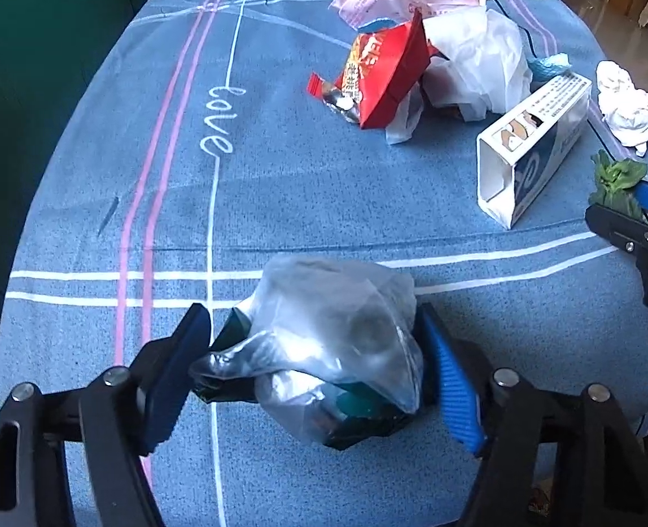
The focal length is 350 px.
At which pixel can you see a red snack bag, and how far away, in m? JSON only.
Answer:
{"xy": [386, 77], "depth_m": 0.137}

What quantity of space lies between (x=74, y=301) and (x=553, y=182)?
0.280 m

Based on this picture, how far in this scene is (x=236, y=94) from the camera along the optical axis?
0.207 metres

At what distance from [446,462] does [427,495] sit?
16mm

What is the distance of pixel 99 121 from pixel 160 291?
0.513ft

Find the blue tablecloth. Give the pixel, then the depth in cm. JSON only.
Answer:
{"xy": [99, 207], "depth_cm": 16.6}

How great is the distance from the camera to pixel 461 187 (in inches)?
6.87

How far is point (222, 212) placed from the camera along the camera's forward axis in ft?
0.544

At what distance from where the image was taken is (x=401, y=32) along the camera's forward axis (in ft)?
0.432

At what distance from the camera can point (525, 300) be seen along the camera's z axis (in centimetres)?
14.7

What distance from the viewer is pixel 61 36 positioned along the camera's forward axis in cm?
62.1

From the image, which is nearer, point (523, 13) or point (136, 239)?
point (136, 239)

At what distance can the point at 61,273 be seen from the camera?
149 millimetres

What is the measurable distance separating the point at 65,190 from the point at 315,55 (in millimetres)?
204

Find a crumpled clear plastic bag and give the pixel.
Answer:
(336, 326)

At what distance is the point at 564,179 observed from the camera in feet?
0.585

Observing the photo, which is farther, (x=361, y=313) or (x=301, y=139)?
(x=301, y=139)

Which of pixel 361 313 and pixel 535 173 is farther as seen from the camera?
pixel 535 173

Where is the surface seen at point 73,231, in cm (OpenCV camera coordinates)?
(-14.2, -1.4, 15.9)

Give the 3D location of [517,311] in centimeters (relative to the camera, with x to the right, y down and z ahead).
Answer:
(9.1, 2.5, 14.5)
